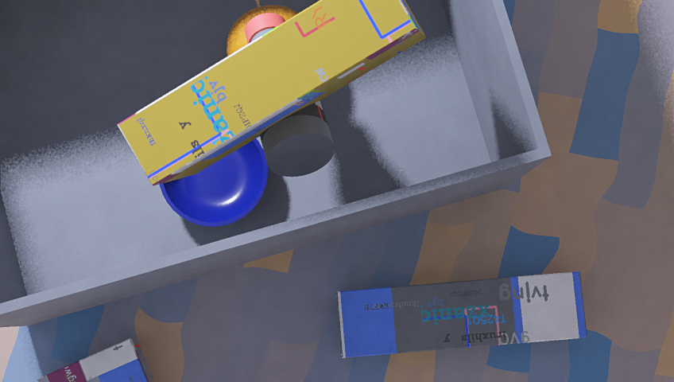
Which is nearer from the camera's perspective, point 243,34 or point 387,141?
point 243,34

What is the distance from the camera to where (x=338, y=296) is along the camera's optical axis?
0.761m

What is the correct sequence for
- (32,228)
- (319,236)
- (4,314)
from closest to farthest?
(4,314)
(319,236)
(32,228)

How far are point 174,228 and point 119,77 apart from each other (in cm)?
12.5

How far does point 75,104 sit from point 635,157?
1.426 feet

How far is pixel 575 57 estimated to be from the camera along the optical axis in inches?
32.23

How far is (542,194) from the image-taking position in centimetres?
80.7

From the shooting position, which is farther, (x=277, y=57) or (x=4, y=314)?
(x=4, y=314)

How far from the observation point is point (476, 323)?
0.758 m

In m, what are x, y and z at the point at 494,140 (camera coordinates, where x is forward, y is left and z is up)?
(0.767, -0.115, 0.037)

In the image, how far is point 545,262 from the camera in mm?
801

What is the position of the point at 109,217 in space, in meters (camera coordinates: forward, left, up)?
(0.802, 0.174, -0.020)

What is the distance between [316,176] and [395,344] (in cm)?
14.3

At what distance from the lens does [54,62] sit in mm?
815

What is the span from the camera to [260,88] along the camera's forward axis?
59.8 centimetres

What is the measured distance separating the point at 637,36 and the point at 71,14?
1.449ft

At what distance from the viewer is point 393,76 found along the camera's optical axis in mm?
814
